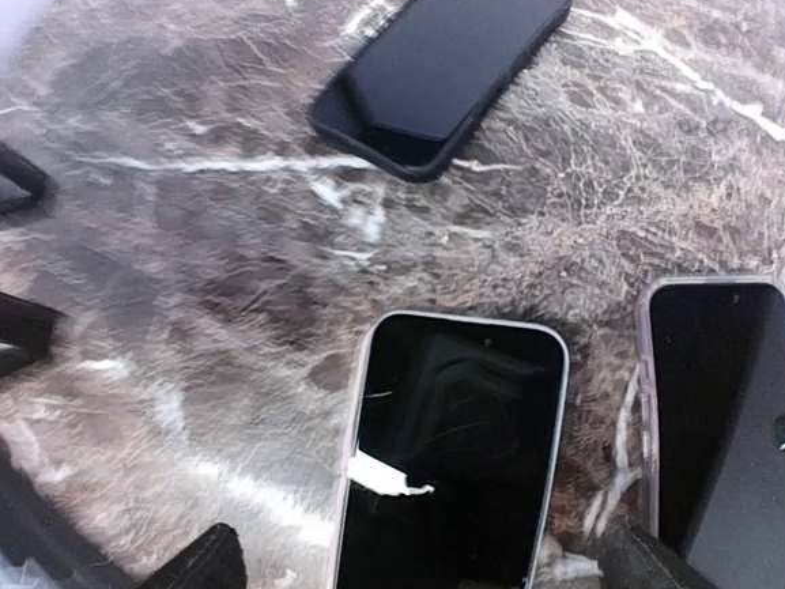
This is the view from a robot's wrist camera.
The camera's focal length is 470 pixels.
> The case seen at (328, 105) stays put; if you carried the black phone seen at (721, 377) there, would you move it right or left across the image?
left
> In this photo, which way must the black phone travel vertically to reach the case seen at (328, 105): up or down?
up
